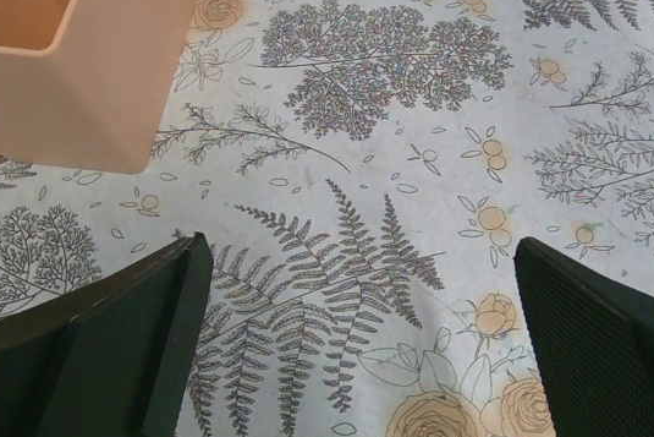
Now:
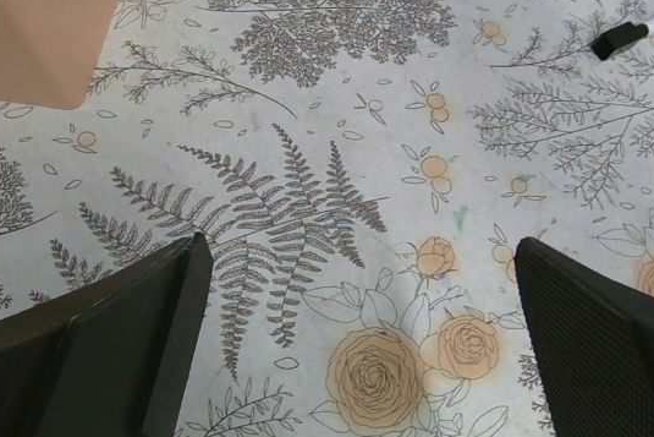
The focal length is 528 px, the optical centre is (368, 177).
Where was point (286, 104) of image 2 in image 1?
[339, 159]
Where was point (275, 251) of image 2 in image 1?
[331, 311]
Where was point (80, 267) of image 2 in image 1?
hidden
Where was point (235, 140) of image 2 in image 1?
[289, 197]
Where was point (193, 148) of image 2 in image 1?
[249, 208]
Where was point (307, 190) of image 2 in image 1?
[362, 247]
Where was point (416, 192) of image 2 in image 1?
[473, 246]
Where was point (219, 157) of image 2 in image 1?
[274, 216]
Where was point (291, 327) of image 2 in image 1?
[348, 391]
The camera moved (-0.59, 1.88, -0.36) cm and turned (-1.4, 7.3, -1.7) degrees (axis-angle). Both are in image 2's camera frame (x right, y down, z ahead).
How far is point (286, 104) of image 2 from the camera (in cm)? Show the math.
In image 1: (339, 159)
Lens distortion: small
With the camera's turn undone = (339, 159) rotated by (1.4, -7.3, 1.7) degrees = (271, 144)
Parallax in y = 144 - 104 = 40 px
Pixels from centre = 144 - 177 = -33 px
Depth = (focal length · move down - pixels from centre · move ahead) / parallax = (528 · 1.88 - (-33) · (-0.36)) / 40 = (992.64 - 11.88) / 40 = 980.76 / 40 = 24.5 cm
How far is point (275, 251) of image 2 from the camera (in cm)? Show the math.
In image 1: (331, 311)
Lens distortion: small
With the camera's turn undone = (331, 311) rotated by (1.4, -7.3, 1.7) degrees = (259, 297)
Parallax in y = 297 - 251 = 46 px
Pixels from centre = 297 - 177 = 120 px
Depth = (focal length · move down - pixels from centre · move ahead) / parallax = (528 · 1.88 - 120 · (-0.36)) / 46 = (992.64 - (-43.2)) / 46 = 1035.84 / 46 = 22.5 cm
